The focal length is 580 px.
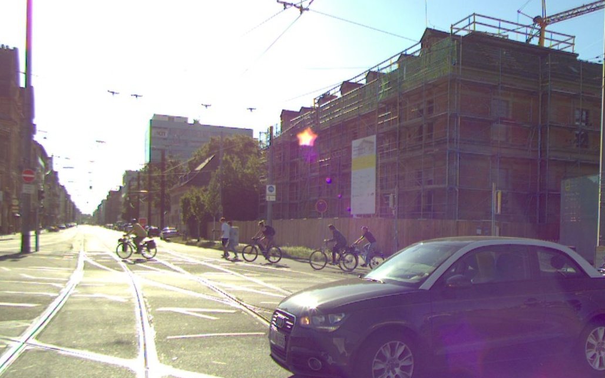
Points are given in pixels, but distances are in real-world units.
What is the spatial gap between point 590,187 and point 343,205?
1047 inches

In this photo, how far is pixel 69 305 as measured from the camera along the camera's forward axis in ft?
34.6

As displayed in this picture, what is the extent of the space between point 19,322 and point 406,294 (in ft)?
20.5

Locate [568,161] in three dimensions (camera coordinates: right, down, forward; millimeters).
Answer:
(16873, -1706, 35600)

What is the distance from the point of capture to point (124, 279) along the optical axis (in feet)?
50.4

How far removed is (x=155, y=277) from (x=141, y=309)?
5955 millimetres

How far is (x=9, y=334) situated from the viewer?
7873mm

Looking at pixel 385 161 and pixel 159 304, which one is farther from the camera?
pixel 385 161

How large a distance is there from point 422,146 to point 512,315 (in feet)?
105

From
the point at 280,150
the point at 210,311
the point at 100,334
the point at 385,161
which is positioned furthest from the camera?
the point at 280,150

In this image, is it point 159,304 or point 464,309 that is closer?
point 464,309

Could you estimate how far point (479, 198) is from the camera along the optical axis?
112 feet

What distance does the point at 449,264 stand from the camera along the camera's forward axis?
5.41 m

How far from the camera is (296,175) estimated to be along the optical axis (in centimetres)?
6125

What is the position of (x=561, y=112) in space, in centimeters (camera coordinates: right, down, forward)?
(1637, -470, 3574)

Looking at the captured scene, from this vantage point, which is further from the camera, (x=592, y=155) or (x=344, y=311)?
(x=592, y=155)

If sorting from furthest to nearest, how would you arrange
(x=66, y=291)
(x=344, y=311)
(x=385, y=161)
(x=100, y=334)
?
(x=385, y=161)
(x=66, y=291)
(x=100, y=334)
(x=344, y=311)

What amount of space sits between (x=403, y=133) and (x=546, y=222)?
11.7 meters

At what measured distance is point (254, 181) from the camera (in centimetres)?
7496

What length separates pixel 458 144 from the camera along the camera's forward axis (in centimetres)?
3370

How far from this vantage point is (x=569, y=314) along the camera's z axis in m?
5.55

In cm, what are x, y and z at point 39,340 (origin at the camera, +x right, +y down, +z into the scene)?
(-318, 180, 746)

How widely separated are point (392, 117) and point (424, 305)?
38049mm
